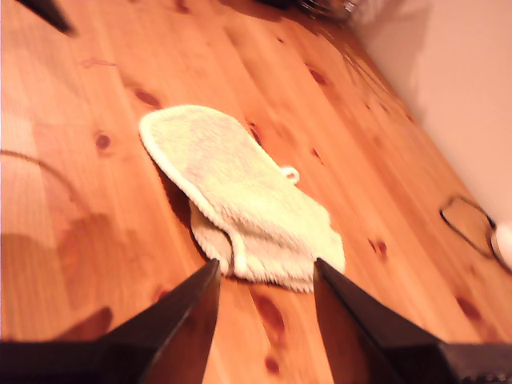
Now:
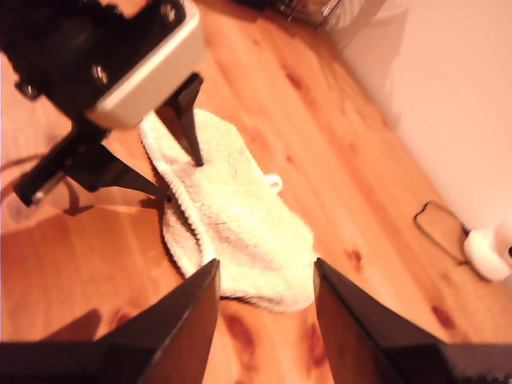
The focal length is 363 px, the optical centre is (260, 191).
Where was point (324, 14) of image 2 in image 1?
[348, 10]
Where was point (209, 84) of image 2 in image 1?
[236, 82]
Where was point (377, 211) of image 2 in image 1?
[401, 203]
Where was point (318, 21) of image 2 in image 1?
[343, 18]
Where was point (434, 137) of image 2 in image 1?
[460, 130]
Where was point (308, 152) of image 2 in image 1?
[333, 145]
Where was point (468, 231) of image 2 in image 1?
[495, 225]
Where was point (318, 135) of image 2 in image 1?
[342, 129]
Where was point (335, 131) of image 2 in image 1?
[359, 125]
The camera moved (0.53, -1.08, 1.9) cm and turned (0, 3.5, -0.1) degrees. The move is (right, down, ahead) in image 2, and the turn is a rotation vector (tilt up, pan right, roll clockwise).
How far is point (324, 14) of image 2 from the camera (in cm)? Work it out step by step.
Match in image 1: (348, 10)
Lens distortion: small
Without the rotation = (348, 10) rotated by (0, -3.5, 0.1) degrees = (325, 12)
Parallax in y = 12 − 14 = -2 px, too small to triangulate
Depth ≈ 78.2 cm
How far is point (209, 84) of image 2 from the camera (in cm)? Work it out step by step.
Match in image 1: (236, 82)
Lens distortion: small
Without the rotation = (236, 82) rotated by (0, -3.5, 0.1) degrees = (214, 81)
Parallax in x = 214 − 209 = 5 px, too small to triangulate
Depth ≈ 48.0 cm
